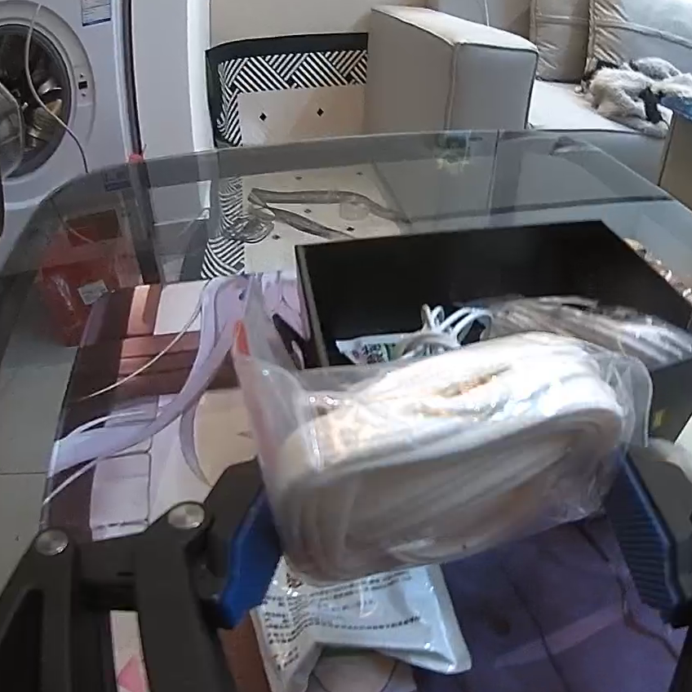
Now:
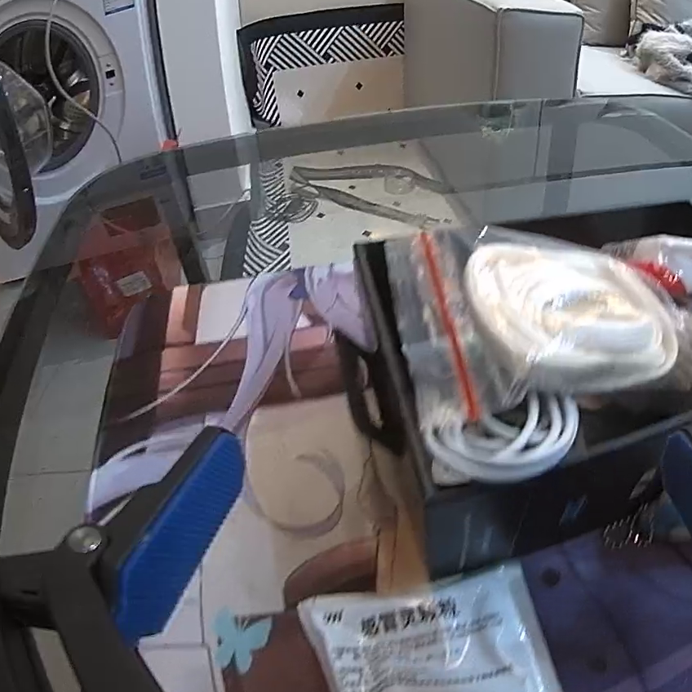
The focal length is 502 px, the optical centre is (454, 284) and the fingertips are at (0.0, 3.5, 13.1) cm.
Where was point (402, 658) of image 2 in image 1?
[321, 606]
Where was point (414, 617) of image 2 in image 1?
[334, 572]
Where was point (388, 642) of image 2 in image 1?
[309, 593]
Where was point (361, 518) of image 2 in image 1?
[291, 486]
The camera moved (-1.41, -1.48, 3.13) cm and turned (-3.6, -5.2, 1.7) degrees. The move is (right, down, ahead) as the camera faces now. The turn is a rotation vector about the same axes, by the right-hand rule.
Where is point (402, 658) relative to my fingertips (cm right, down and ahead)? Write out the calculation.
Same point in image 1: (321, 606)
Lens distortion: too large to triangulate
Depth ≈ 13.3 cm
Right of the camera ≈ -1.7 cm
Down from the camera ≈ 12.5 cm
From the fingertips = (right, down, depth) - fingertips = (-1.7, 12.5, 13.3) - (0.0, 3.5, 13.1) = (-1.7, 9.0, 0.2) cm
Would the fingertips close on that exact spot? no
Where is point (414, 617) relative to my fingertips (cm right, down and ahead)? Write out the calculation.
Same point in image 1: (334, 572)
Lens distortion: too large to triangulate
Depth ≈ 14.7 cm
Right of the camera ≈ -1.4 cm
Down from the camera ≈ 11.6 cm
From the fingertips = (right, down, depth) - fingertips = (-1.4, 11.6, 14.7) - (0.0, 3.5, 13.1) = (-1.4, 8.1, 1.6) cm
Would the fingertips close on that exact spot? no
